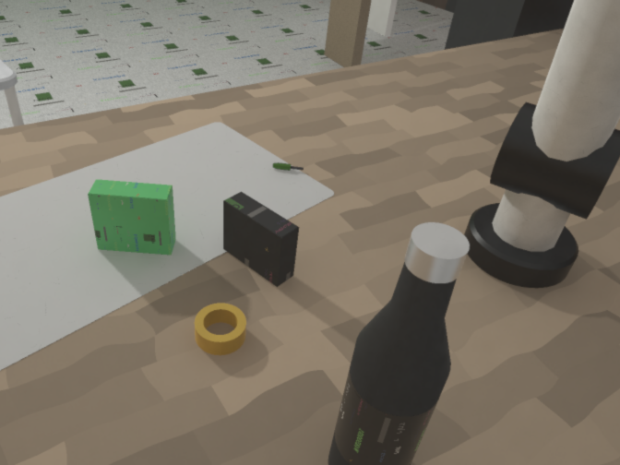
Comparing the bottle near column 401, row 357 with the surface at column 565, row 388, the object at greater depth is the surface at column 565, row 388.
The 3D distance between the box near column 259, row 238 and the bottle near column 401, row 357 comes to 270mm.
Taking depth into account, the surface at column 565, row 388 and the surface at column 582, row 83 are 273mm apart.
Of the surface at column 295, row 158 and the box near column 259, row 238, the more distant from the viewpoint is the surface at column 295, row 158.
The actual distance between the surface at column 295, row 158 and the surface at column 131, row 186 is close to 287mm.
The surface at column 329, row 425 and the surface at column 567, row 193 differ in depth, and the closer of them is the surface at column 329, row 425.
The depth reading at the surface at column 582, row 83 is 475mm.
